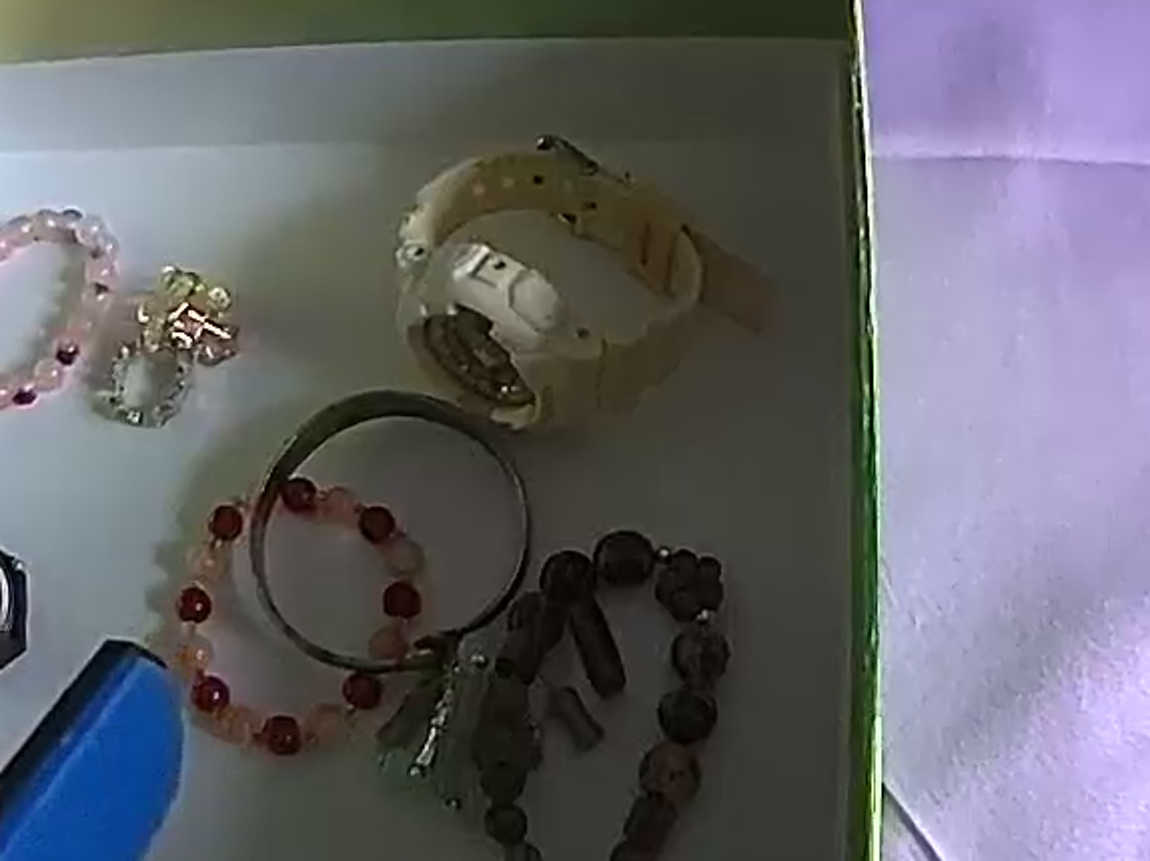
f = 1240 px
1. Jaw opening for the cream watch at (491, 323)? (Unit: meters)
0.064 meters
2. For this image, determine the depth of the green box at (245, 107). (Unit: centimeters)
29.5 centimeters
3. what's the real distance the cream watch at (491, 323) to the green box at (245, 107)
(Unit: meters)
0.110 meters
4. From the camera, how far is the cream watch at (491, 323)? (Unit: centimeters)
23.5 centimeters
